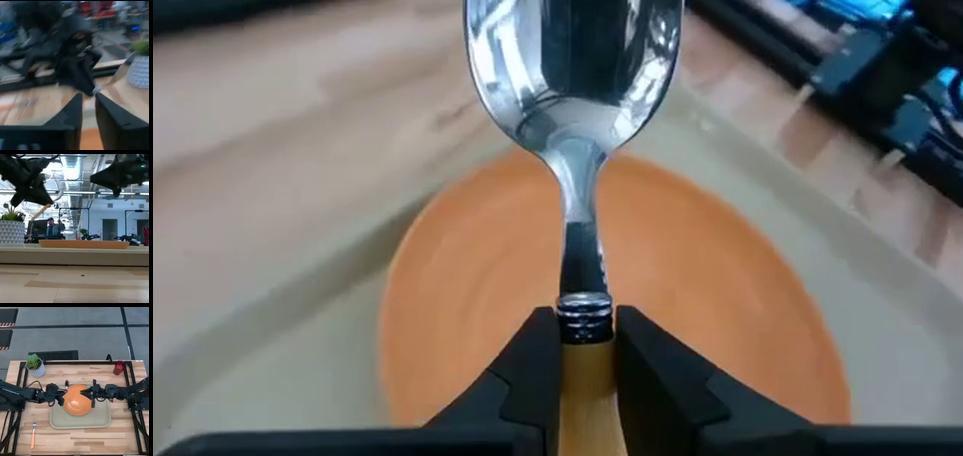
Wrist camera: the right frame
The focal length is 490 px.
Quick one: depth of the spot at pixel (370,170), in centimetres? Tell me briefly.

The distance between the lens and the spot at pixel (370,170) is 29.6 cm.

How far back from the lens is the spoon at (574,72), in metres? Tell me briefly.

The spoon at (574,72) sits 0.102 m from the camera.

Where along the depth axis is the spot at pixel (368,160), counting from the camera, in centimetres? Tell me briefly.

In camera coordinates, the spot at pixel (368,160) has a depth of 30.0 cm.

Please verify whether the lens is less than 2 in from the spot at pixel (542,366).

Nope.

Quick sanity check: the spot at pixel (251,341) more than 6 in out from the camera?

Yep.

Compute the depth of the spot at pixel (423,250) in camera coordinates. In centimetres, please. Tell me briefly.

The spot at pixel (423,250) lies at roughly 23.7 cm from the camera.

